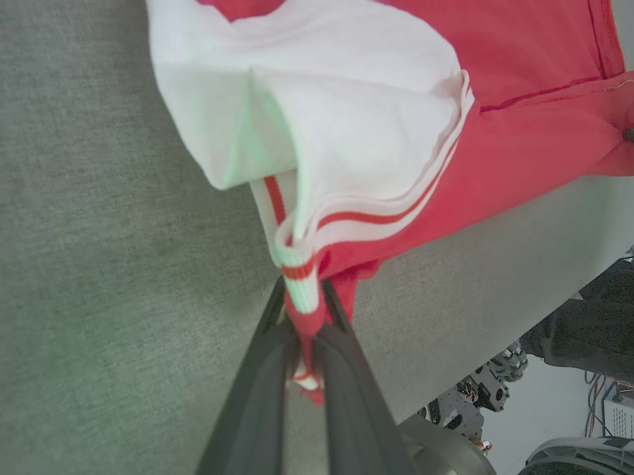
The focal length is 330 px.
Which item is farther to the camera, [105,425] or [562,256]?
[562,256]

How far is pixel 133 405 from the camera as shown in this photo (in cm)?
13.1

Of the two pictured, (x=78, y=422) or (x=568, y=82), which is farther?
(x=568, y=82)

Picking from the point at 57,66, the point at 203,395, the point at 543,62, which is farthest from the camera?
the point at 543,62

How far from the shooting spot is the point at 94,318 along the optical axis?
0.12m

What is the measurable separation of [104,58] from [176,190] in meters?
0.05

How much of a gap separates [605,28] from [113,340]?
0.47m

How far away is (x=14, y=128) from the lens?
10.1cm

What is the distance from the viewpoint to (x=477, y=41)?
20.3 centimetres

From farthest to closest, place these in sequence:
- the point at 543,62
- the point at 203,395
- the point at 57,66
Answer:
the point at 543,62
the point at 203,395
the point at 57,66

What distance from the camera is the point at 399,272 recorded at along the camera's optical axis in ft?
0.64

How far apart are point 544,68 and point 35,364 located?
0.35 meters

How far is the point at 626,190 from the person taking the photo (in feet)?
1.20

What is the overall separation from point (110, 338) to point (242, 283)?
0.06 meters

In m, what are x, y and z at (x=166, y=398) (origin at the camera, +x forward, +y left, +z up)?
(0.137, 0.065, -0.069)

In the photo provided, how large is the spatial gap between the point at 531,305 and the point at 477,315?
0.08 metres

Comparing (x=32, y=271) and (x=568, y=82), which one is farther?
(x=568, y=82)

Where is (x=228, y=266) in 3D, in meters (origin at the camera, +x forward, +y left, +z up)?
(0.141, 0.039, -0.012)

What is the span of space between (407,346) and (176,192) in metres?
0.16

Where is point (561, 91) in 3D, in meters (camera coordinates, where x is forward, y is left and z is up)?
(0.252, -0.194, 0.117)

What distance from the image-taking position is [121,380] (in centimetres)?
12.7

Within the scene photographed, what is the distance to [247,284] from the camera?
0.479ft

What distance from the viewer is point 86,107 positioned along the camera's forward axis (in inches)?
4.35
